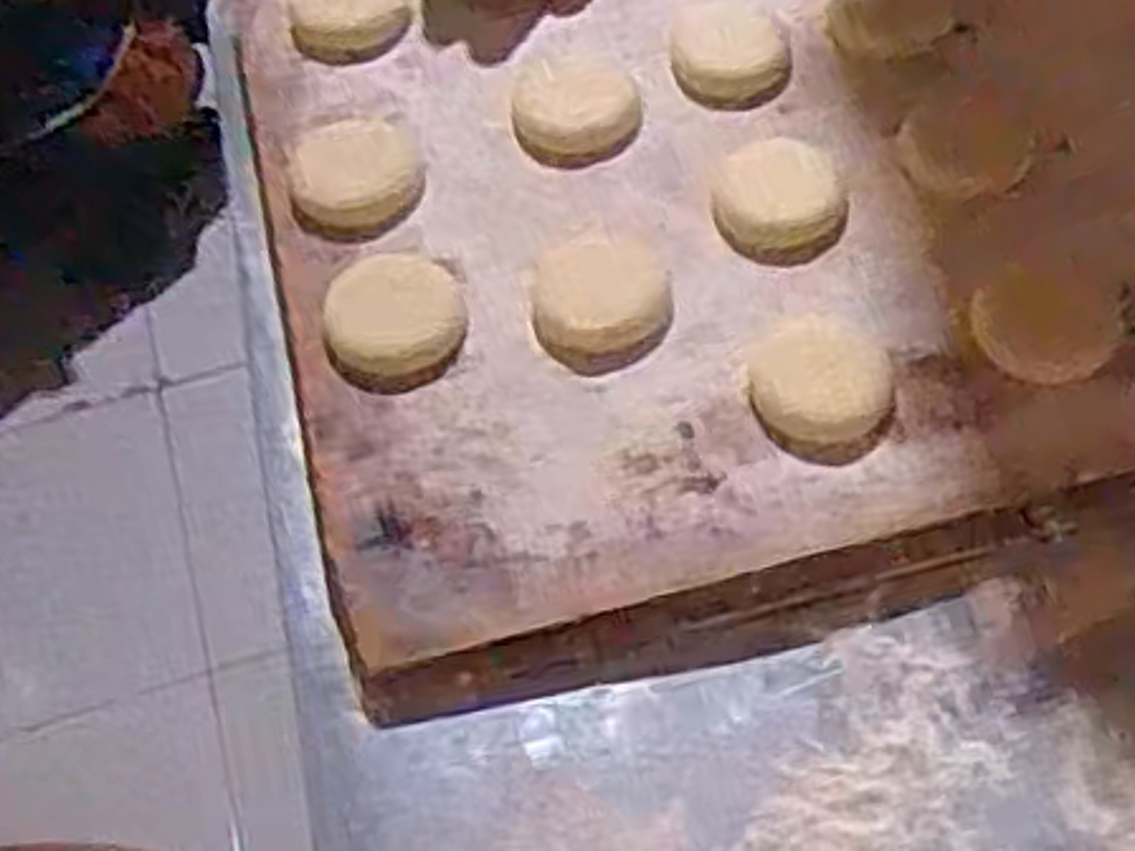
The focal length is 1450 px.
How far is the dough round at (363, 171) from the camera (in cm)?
66.9
